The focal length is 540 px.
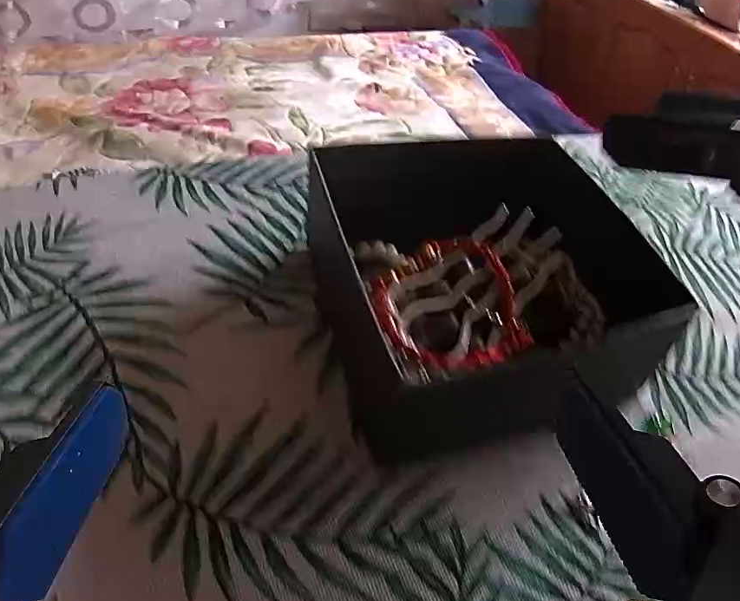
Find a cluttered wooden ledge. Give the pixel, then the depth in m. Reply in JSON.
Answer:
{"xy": [690, 24], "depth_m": 1.140}

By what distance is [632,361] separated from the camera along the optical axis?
18.4 cm

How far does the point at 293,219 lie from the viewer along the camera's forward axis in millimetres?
277

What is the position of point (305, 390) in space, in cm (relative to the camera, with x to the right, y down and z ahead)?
(-2.5, 3.5, 20.5)

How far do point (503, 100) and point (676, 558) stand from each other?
1.19 metres

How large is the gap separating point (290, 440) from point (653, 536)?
0.14 metres

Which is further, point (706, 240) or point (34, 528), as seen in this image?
point (706, 240)

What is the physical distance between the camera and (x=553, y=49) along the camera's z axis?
5.538 feet

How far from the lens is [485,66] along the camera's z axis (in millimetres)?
1229

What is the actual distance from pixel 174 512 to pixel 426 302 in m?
0.12

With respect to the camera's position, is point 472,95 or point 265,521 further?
point 472,95

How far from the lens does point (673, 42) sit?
48.00 inches

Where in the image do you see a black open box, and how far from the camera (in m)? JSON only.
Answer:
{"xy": [604, 206], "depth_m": 0.224}

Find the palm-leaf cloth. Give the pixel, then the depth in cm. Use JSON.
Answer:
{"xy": [187, 319], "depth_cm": 22.3}

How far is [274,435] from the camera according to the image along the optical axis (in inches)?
7.50

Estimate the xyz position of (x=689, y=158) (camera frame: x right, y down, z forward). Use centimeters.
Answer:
(9.2, -3.7, 12.9)

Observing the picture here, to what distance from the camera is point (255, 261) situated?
25.2 cm

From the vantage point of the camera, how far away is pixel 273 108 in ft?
3.17

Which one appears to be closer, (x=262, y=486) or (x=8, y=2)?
(x=262, y=486)

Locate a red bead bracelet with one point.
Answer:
(387, 302)

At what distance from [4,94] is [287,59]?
0.66 meters
